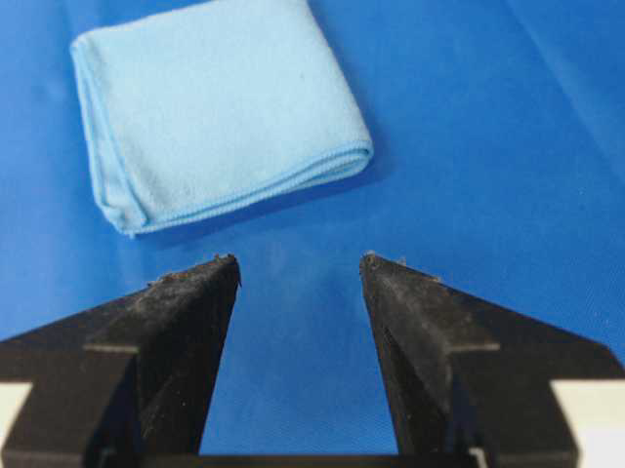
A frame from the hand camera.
* **the surface at (434, 330) to the surface at (341, 65) dist:** 12 inches
* **the surface at (434, 330)/the surface at (292, 295) closer to camera:** the surface at (434, 330)
* **the surface at (19, 253)-the surface at (191, 357) closer to camera:** the surface at (191, 357)
